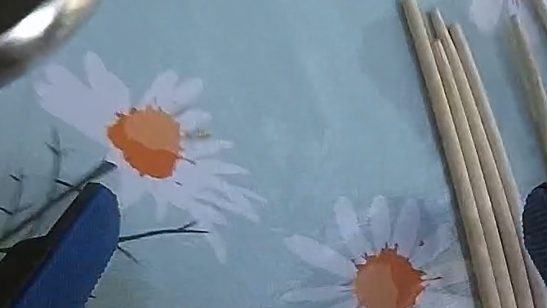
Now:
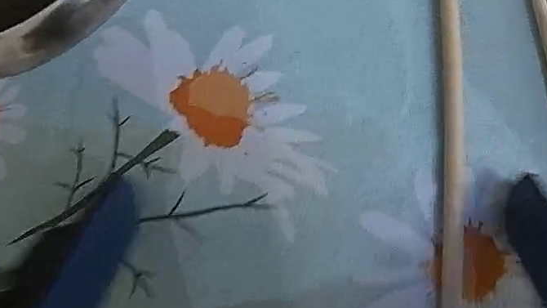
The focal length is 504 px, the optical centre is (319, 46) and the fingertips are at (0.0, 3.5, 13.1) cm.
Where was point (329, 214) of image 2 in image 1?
[258, 238]
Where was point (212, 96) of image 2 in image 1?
[147, 132]
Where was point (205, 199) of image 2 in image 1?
[141, 224]
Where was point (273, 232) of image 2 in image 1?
[206, 254]
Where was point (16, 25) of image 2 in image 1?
out of view
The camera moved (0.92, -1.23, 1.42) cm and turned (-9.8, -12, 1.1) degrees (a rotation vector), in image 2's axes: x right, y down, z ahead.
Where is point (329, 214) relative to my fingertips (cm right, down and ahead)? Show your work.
Match in image 1: (258, 238)
Lens distortion: large, but it has little effect on this depth
Corrected for the turn = (258, 238) rotated by (9.8, 12, -1.1) degrees = (367, 144)
Shift in y = 144 - 214 = -70 px
Pixels from centre = 144 - 46 = 98 px
Depth = (focal length * move down - pixels from centre * move ahead) / shift = (504 * (-1.23) - 98 * 1.42) / (-70) = (-619.92 - 139.16) / (-70) = -759.08 / (-70) = 10.8 cm
Right of the camera = (x - centre x) * depth / focal length = (329 - 319) * 10.8 / 504 = 0.2 cm
Down from the camera = (y - centre y) * depth / focal length = (214 - 46) * 10.8 / 504 = 3.6 cm
From the fingertips = (right, down, depth) - fingertips = (0.2, 3.6, 10.8) - (0.0, 3.5, 13.1) = (0.2, 0.1, -2.3) cm
Between the fingers? yes
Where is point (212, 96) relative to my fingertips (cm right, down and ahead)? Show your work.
Match in image 1: (147, 132)
Lens distortion: small
Corrected for the turn = (147, 132) rotated by (9.8, 12, -1.1) degrees = (261, 45)
Shift in y = 45 - 96 = -51 px
Pixels from centre = 45 - 46 = -1 px
Depth = (focal length * move down - pixels from centre * move ahead) / shift = (504 * (-1.23) - (-1) * 1.42) / (-51) = (-619.92 - (-1.42)) / (-51) = -618.5 / (-51) = 12.1 cm
Right of the camera = (x - centre x) * depth / focal length = (212 - 319) * 12.1 / 504 = -2.6 cm
Down from the camera = (y - centre y) * depth / focal length = (96 - 46) * 12.1 / 504 = 1.2 cm
From the fingertips = (right, down, depth) - fingertips = (-2.6, 1.2, 12.1) - (0.0, 3.5, 13.1) = (-2.6, -2.3, -1.0) cm
Between the fingers? no
